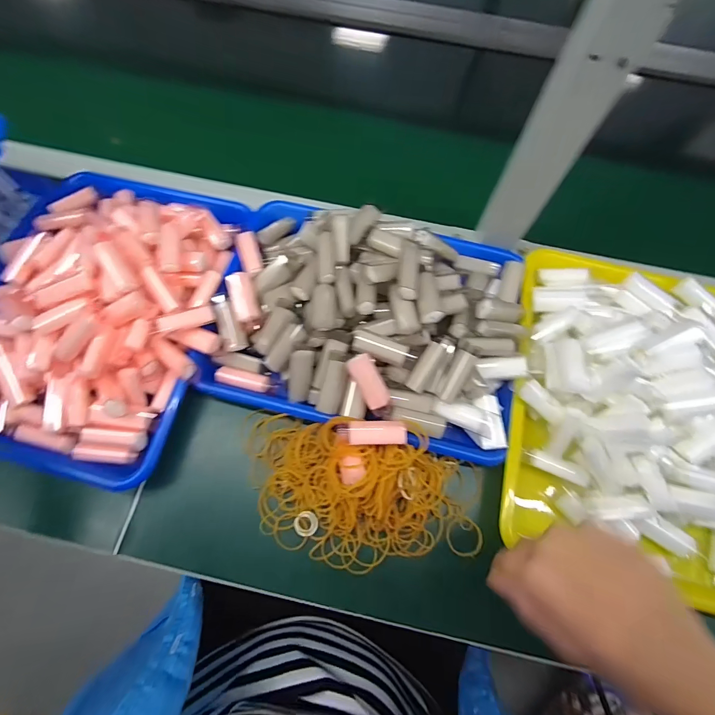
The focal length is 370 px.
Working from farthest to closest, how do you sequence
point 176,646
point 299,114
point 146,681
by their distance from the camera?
point 299,114 → point 176,646 → point 146,681

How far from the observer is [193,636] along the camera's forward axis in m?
0.303

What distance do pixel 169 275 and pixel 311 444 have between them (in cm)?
22.3

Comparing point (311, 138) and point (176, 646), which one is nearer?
point (176, 646)

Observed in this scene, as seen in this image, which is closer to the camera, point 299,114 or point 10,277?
point 10,277

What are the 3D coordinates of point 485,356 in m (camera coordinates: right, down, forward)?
(0.127, 0.000, 0.367)

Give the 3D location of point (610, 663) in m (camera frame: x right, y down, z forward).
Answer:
(0.147, 0.179, 0.214)

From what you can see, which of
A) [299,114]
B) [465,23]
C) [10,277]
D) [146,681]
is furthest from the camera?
[299,114]

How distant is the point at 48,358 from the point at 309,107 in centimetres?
107.7

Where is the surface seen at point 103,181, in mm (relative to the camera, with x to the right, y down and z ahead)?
(-317, -219, 457)

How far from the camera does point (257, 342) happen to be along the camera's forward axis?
0.378 m

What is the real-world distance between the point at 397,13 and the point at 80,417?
1223 mm

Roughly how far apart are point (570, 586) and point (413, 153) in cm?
118.8

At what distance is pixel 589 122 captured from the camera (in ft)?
0.961

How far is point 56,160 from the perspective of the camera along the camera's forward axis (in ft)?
1.979

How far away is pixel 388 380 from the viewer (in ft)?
1.195

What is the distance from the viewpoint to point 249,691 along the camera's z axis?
32.0cm

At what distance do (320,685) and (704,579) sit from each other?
1.183 feet

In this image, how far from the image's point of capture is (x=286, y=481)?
350 mm

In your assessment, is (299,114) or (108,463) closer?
(108,463)

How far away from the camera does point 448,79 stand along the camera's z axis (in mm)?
1037

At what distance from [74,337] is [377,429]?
0.962ft

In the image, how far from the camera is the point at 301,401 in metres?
0.362
